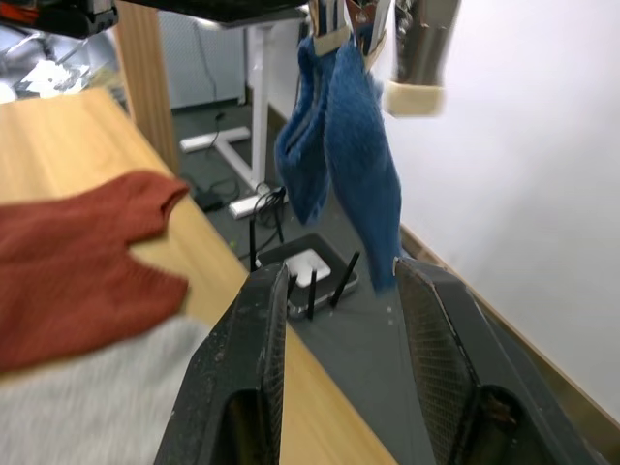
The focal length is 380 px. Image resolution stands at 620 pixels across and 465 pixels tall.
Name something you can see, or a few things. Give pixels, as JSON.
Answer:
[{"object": "blue socks", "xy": [340, 165]}]

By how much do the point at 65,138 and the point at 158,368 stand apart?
0.347 metres

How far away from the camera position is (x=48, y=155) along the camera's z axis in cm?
42.6

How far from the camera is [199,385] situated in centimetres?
6.2

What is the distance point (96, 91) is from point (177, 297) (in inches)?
16.33

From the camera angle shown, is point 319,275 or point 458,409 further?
point 319,275

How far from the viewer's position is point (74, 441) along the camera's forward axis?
21.7 centimetres

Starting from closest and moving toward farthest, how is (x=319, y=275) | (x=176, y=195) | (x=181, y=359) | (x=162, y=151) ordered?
(x=181, y=359) < (x=176, y=195) < (x=162, y=151) < (x=319, y=275)

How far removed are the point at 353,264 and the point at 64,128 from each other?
0.704 m

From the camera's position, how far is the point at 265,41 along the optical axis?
1.027 m

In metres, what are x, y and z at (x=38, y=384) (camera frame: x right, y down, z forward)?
(-0.175, 0.098, 0.238)

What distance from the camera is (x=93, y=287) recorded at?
28.9cm

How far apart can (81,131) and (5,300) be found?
0.910 ft

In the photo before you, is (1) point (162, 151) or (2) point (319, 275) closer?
(1) point (162, 151)

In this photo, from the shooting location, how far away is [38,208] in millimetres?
343

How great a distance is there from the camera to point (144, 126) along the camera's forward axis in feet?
1.565

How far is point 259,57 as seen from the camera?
1065mm

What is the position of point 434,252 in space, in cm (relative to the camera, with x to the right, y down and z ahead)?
(38.4, 6.8, 118.8)
